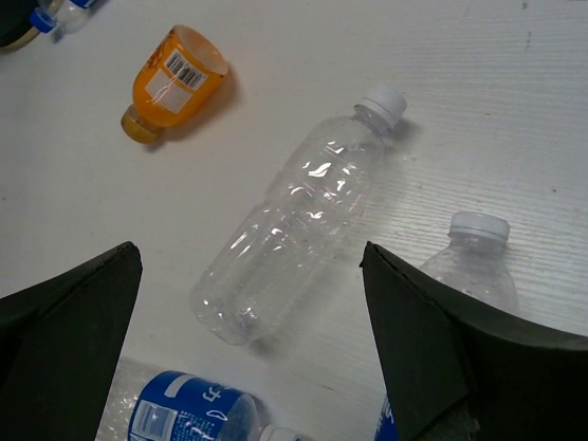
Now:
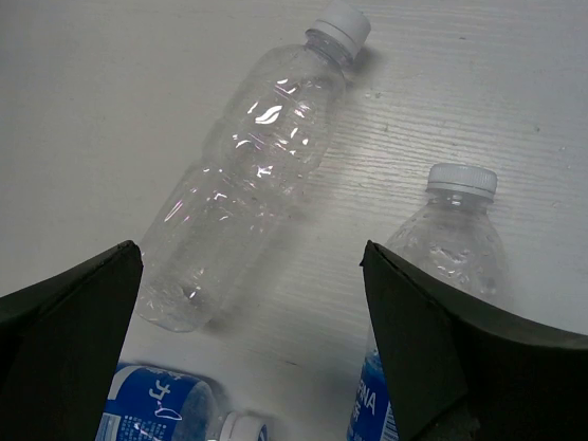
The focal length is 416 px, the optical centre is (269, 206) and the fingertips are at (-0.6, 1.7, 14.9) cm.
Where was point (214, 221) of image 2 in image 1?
[270, 252]
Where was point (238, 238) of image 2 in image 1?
[289, 272]
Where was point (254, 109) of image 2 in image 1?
[309, 165]
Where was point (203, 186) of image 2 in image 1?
[263, 223]
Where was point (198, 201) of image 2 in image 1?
[258, 234]
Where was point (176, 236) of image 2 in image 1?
[238, 263]
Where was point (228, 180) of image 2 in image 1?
[284, 219]
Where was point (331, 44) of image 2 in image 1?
[373, 117]
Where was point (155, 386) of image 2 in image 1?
[208, 391]
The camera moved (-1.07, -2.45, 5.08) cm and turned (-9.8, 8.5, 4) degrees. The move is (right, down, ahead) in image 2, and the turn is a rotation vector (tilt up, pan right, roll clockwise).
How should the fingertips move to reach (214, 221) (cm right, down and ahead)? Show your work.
Same point in image 1: (270, 252)
Lens distortion: small
Corrected for the turn = (270, 252) rotated by (9.8, -8.5, -4) degrees = (209, 183)
Shift in y = 183 − 221 = -38 px
Pixels from centre = 183 − 206 = -23 px
Depth = (focal length × move down − pixels from centre × move ahead) ÷ shift = (416 × (-2.45) − (-23) × 5.08) ÷ (-38) = (-1019.2 − (-116.84)) ÷ (-38) = -902.36 ÷ (-38) = 23.7 cm
Right of the camera = (x − centre x) × depth ÷ focal length = (214 − 269) × 23.7 ÷ 416 = -3.1 cm
Down from the camera = (y − centre y) × depth ÷ focal length = (221 − 206) × 23.7 ÷ 416 = 0.9 cm
From the fingertips = (right, down, depth) − fingertips = (-3.1, 0.9, 23.7) − (-0.6, 1.7, 14.9) = (-2.5, -0.8, 8.8) cm
Between the fingers? no
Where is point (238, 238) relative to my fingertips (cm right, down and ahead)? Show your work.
Same point in image 1: (289, 272)
Lens distortion: small
Corrected for the turn = (289, 272) rotated by (9.8, -8.5, -4) degrees = (229, 201)
Shift in y = 201 − 238 = -37 px
Pixels from centre = 201 − 206 = -5 px
Depth = (focal length × move down − pixels from centre × move ahead) ÷ shift = (416 × (-2.45) − (-5) × 5.08) ÷ (-37) = (-1019.2 − (-25.4)) ÷ (-37) = -993.8 ÷ (-37) = 26.9 cm
Right of the camera = (x − centre x) × depth ÷ focal length = (238 − 269) × 26.9 ÷ 416 = -2.0 cm
Down from the camera = (y − centre y) × depth ÷ focal length = (238 − 206) × 26.9 ÷ 416 = 2.1 cm
From the fingertips = (right, down, depth) − fingertips = (-2.0, 2.1, 26.9) − (-0.6, 1.7, 14.9) = (-1.4, 0.4, 12.0) cm
Between the fingers? no
